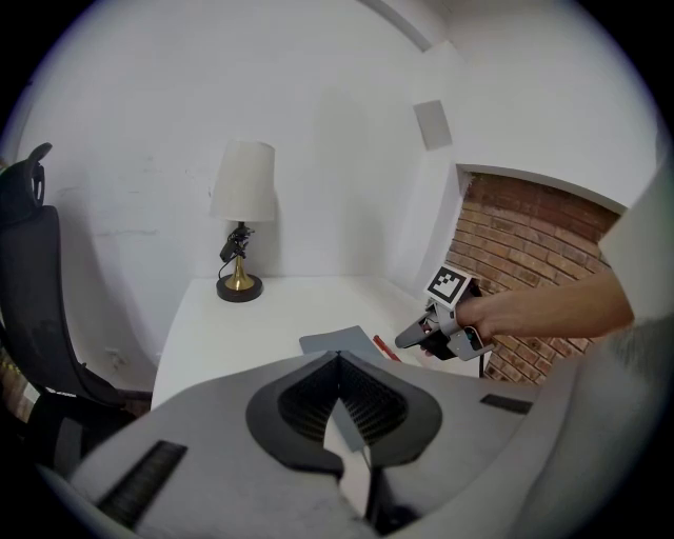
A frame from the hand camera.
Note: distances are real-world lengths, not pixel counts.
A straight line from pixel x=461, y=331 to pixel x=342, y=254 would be 0.525 m long.
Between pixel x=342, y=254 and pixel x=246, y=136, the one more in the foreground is pixel x=246, y=136.
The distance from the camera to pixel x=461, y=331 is 0.208 m.
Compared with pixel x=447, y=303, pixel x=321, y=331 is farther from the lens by 0.137 m.
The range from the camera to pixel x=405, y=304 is 0.594 m.
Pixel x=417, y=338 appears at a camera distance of 0.265 m.
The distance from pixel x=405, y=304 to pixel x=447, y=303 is 0.388 m.
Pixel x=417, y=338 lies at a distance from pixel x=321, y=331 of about 0.213 m.
